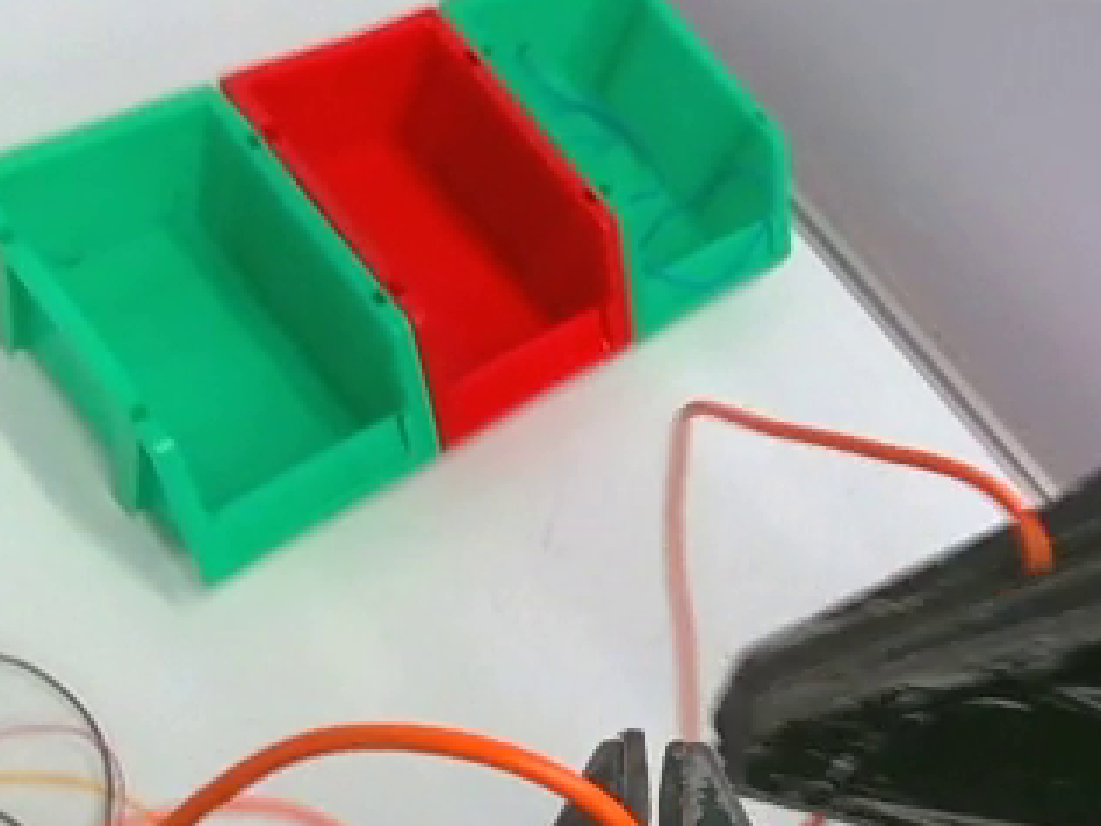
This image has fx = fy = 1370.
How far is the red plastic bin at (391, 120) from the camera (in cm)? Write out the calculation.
Physical size ≈ 18.1 cm
Edges: (349, 40), (560, 380)
Size in the image = sqrt((560 - 349)^2 + (380 - 40)^2) = 400 px
Distance = focal length * physical size / size in the image = 1370 * 18.1 / 400 = 62.0 cm
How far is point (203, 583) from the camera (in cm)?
57.1
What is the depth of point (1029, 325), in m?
0.802
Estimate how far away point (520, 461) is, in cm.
65.4
